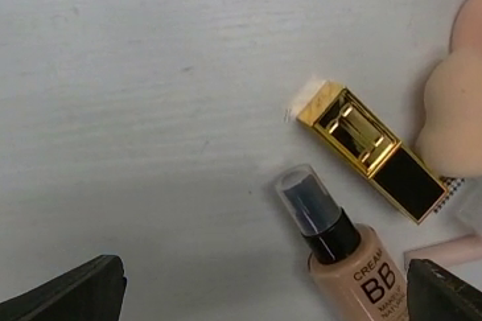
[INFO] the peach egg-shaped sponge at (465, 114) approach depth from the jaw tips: 9.3 centimetres.
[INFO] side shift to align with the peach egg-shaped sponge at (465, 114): 8.5 centimetres to the right.
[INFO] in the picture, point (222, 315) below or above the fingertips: Below.
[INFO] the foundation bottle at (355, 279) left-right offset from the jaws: 3.9 centimetres to the right.
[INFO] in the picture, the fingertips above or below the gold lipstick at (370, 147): Below.
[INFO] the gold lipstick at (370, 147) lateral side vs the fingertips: Right.
